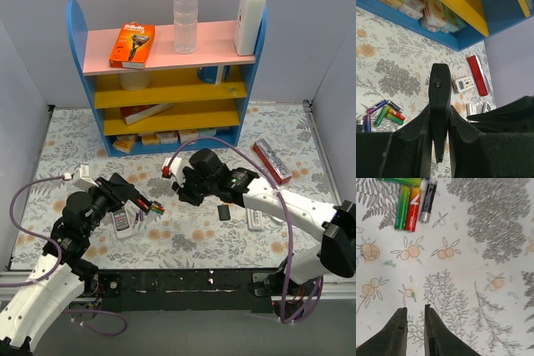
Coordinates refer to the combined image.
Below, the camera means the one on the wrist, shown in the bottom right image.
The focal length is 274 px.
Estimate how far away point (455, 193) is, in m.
0.278
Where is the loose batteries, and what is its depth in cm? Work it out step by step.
Position in the image: (404, 195)
Endpoints: (399, 230), (406, 186)
Size in the image = √((406 − 399)² + (230 − 186)²) = 45 px
True size ≈ 4.3 cm
Distance = focal length × true size / size in the image = 274 × 4.3 / 45 = 26.2 cm
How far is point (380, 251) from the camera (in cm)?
27.9
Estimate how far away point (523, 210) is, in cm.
28.3
